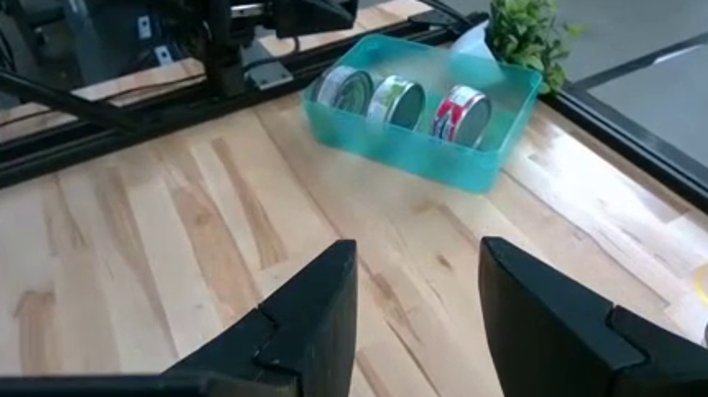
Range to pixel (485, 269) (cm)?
In camera coordinates, pixel (485, 269) has a depth of 10.3cm.
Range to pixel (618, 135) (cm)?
In camera coordinates, pixel (618, 135) has a depth of 64.2cm.
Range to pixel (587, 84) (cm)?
In camera coordinates, pixel (587, 84) has a depth of 225.1cm.
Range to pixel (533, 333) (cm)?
In camera coordinates, pixel (533, 333) has a depth of 7.8cm.
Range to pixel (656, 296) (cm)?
In camera coordinates, pixel (656, 296) has a depth of 49.1cm.
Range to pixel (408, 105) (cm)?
In camera coordinates, pixel (408, 105) has a depth of 62.5cm.
